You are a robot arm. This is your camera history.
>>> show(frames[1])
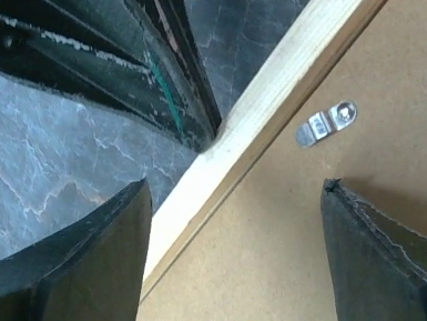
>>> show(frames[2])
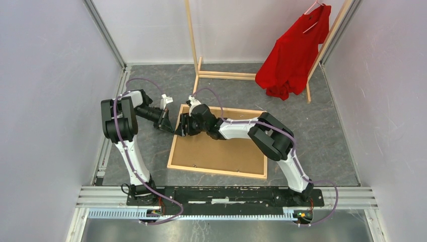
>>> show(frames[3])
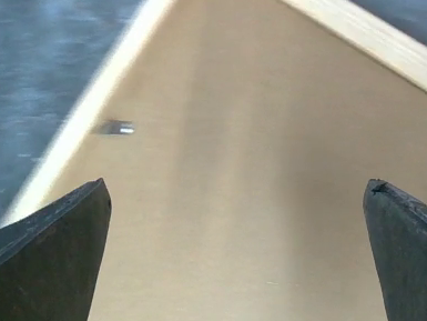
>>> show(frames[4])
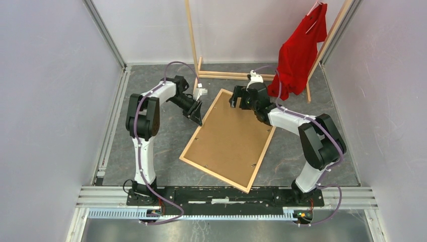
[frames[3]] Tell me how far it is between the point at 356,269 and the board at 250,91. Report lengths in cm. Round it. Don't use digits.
ten centimetres

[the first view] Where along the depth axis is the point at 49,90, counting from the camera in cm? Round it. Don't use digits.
sixteen centimetres

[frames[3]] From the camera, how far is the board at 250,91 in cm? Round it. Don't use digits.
twenty-four centimetres

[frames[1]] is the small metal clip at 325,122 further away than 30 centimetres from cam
no

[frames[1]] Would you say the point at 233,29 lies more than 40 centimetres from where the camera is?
no

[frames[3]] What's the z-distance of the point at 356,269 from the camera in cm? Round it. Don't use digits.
twenty-two centimetres

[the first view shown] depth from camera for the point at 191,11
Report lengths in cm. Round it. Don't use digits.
twenty centimetres

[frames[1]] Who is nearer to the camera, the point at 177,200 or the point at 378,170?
the point at 378,170

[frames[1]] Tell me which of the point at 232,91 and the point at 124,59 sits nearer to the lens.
the point at 124,59

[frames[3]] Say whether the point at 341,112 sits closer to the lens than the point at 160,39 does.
yes

